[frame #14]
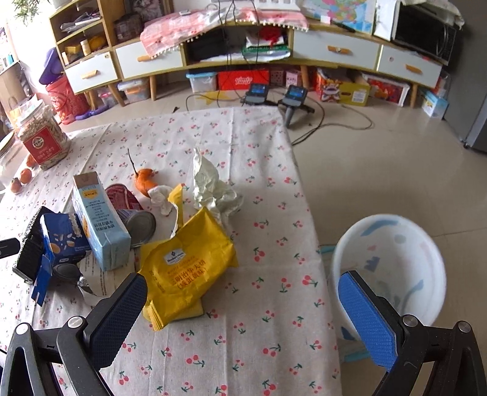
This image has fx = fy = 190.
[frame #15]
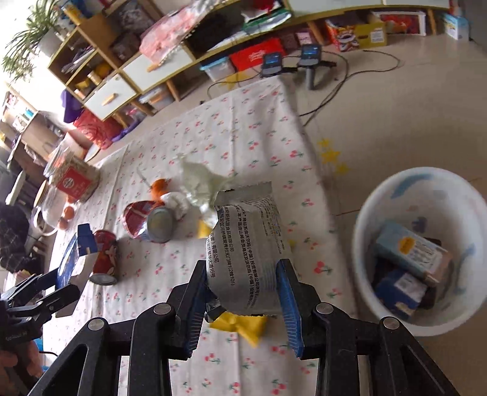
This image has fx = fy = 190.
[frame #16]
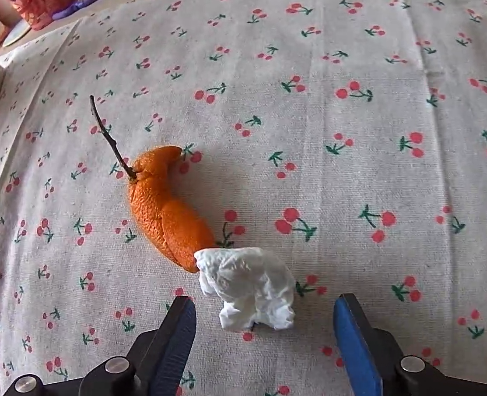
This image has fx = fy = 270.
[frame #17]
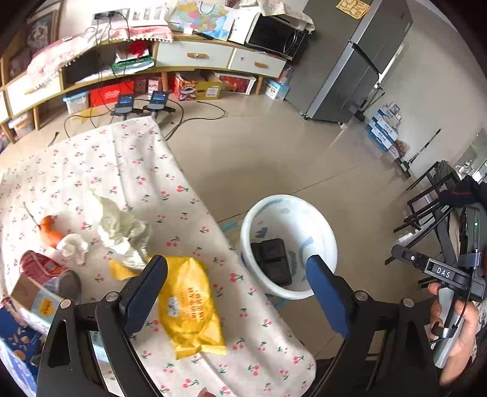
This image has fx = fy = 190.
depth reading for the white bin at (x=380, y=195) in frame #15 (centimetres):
20.7
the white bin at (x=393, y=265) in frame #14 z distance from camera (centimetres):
31.8
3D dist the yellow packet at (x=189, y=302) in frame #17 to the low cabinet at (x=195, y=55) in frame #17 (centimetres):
117.4
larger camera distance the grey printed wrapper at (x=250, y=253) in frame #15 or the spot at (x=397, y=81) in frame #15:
spot at (x=397, y=81) in frame #15
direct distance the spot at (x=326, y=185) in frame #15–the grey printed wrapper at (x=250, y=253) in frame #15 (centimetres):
16.1
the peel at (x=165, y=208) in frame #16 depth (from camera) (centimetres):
12.1
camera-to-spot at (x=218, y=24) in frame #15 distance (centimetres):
82.7
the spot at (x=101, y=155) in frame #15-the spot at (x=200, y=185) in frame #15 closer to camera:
spot at (x=200, y=185) in frame #15
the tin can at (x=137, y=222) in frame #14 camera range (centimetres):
24.3
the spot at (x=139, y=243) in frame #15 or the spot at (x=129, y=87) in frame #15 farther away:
spot at (x=129, y=87) in frame #15
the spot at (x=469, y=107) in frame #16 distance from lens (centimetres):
12.0
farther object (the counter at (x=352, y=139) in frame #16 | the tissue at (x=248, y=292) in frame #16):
counter
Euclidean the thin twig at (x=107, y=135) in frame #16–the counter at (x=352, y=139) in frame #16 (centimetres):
13.0
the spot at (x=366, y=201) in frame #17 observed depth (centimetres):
104.7
